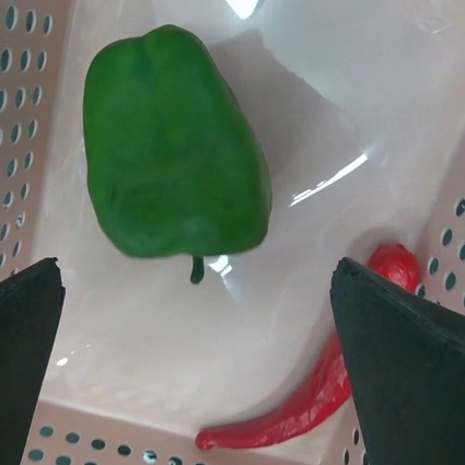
range to the green pepper located at x=178, y=181 = 166 millimetres
width (the green pepper located at x=178, y=181) = 63 millimetres
